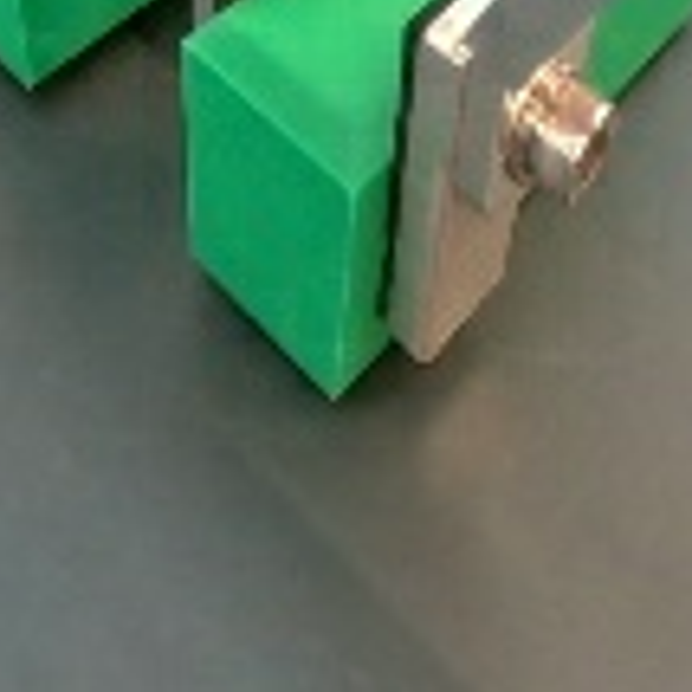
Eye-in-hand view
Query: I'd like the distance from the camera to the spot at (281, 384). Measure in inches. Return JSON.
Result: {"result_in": 5.8}
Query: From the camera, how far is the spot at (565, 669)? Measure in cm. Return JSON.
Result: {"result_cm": 12.7}
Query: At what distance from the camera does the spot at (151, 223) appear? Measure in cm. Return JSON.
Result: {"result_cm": 16.3}
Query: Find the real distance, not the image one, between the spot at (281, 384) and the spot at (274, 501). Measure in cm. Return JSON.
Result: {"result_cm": 1.6}
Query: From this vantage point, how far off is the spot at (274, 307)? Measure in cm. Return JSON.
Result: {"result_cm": 14.9}
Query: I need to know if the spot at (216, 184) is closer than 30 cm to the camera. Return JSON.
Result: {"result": true}
